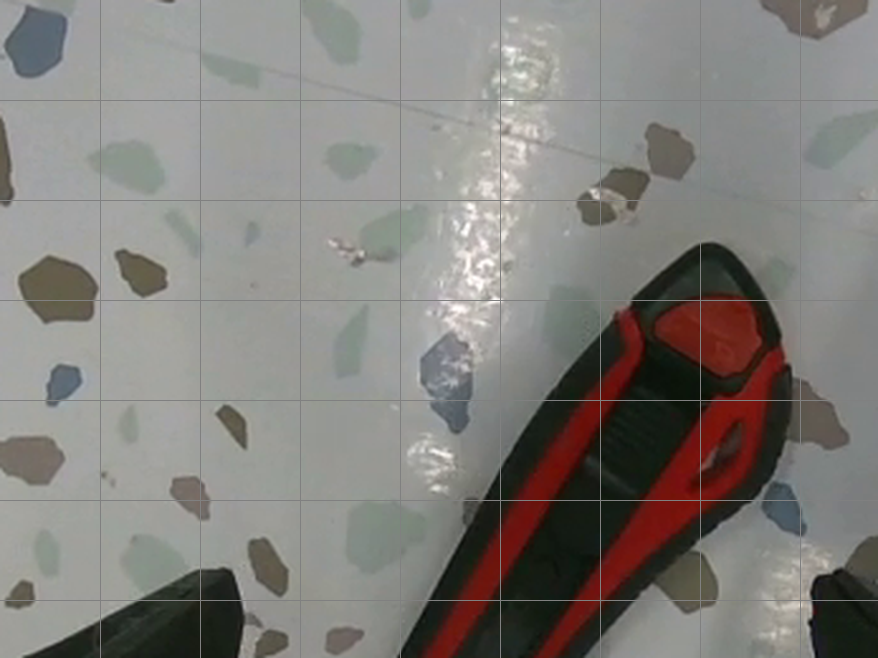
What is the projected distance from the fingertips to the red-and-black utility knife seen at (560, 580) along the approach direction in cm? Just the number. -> 2.1
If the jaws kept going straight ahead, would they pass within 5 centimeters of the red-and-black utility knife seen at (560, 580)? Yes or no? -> yes
